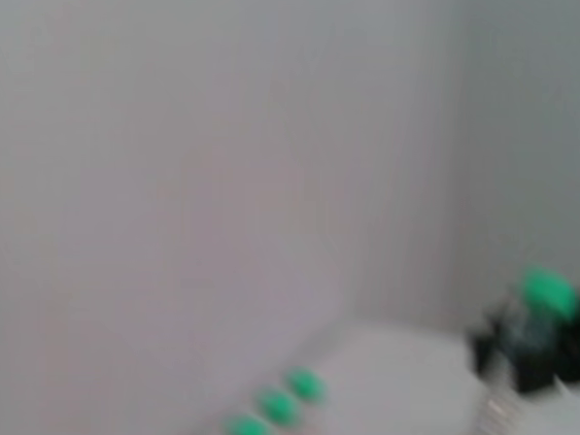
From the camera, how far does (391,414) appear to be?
1.918 feet

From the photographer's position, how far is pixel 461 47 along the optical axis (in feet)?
3.816

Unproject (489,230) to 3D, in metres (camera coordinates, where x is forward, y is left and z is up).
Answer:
(1.206, -0.377, -0.024)

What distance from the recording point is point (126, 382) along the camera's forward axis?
1.640 feet

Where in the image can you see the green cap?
(548, 293)

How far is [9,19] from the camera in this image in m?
0.393

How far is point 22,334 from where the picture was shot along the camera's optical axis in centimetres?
41.8

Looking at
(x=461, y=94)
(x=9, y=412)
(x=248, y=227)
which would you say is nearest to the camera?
(x=9, y=412)

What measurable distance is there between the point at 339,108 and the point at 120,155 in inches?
14.33

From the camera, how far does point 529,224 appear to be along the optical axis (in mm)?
1176

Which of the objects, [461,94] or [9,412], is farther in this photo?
[461,94]

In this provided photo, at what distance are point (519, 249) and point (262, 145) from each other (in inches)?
29.13

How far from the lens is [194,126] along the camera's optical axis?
0.535 meters

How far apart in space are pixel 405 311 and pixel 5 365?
2.466ft

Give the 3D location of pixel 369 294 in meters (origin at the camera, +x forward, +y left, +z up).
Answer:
(0.913, -0.115, -0.111)

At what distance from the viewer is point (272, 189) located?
64.3 centimetres

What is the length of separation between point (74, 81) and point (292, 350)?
0.397 metres

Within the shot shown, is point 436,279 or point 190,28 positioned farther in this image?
point 436,279
